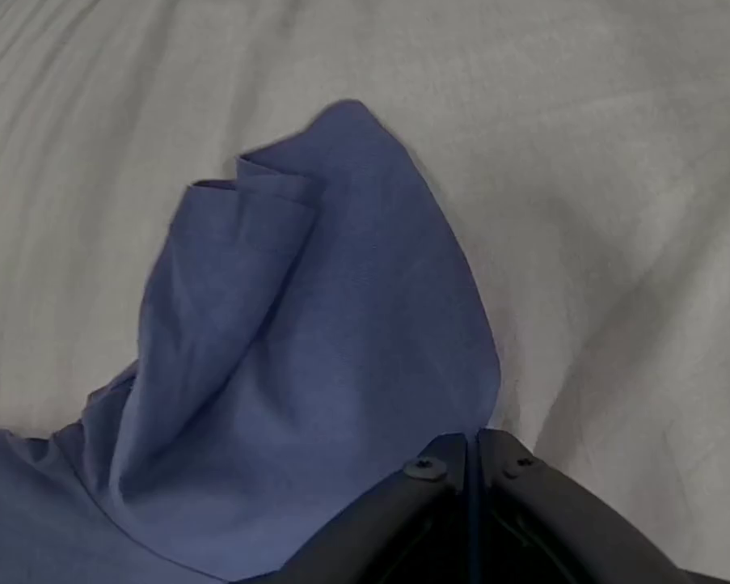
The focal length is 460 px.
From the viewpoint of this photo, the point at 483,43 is 207 mm away.
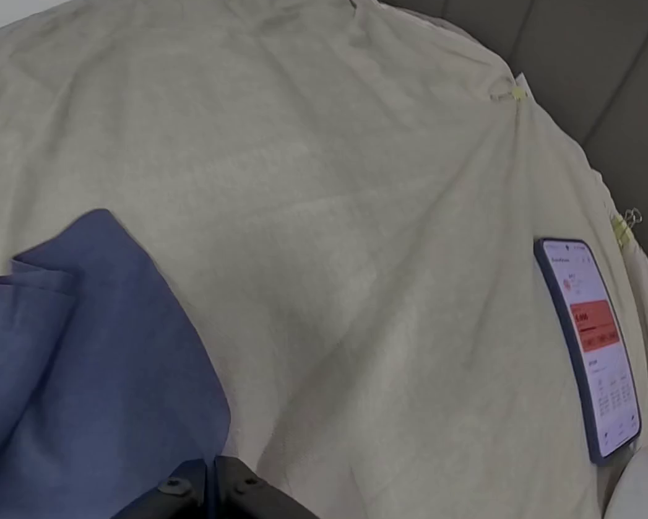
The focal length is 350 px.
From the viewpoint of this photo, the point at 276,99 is 279 mm away.
